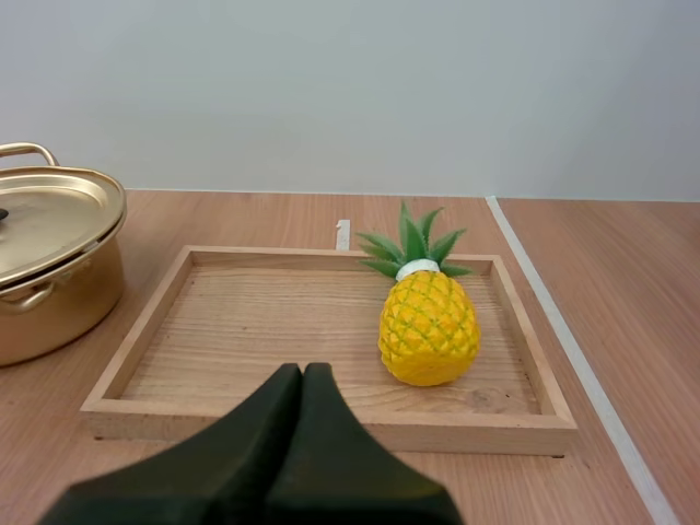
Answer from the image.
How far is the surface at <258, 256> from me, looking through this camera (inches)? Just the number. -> 13.5
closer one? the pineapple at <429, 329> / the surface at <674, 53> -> pineapple at <429, 329>
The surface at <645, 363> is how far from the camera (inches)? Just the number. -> 11.2
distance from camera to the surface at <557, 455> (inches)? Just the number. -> 9.1
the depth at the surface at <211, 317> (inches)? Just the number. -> 11.9
